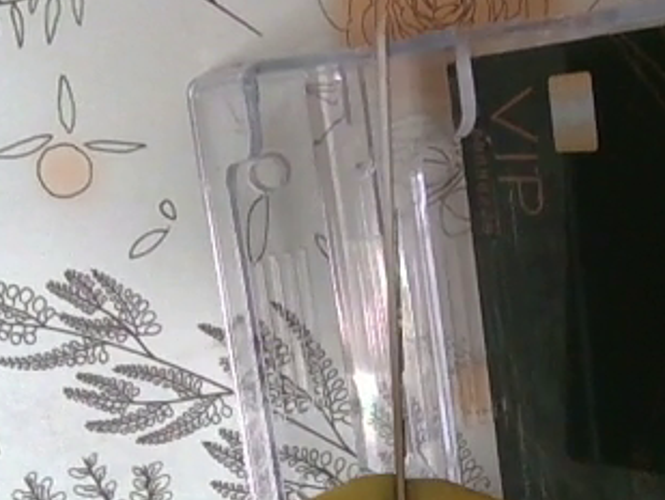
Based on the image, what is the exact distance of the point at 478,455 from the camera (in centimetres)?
16.8

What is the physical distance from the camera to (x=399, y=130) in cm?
15.9

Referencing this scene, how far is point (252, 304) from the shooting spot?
6.26 inches

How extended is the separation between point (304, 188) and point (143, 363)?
1.69 inches

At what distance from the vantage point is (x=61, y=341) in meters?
0.151

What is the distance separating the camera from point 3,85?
0.470 feet

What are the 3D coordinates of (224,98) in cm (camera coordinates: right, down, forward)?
(-1.9, -2.8, 15.2)

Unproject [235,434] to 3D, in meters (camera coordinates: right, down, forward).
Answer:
(-0.018, 0.034, 0.161)

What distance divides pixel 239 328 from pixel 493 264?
5.1 centimetres

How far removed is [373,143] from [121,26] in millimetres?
50

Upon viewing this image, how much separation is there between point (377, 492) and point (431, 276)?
8.1 centimetres

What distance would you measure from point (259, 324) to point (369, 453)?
3.5 cm

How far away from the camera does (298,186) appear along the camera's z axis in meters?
0.158

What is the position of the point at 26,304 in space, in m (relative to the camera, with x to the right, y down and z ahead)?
(-0.052, 0.009, 0.149)

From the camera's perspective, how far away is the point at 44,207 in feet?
0.485

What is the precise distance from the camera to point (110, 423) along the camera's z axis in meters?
0.155

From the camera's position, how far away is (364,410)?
6.59 inches

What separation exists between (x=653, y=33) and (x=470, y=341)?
7.9 centimetres
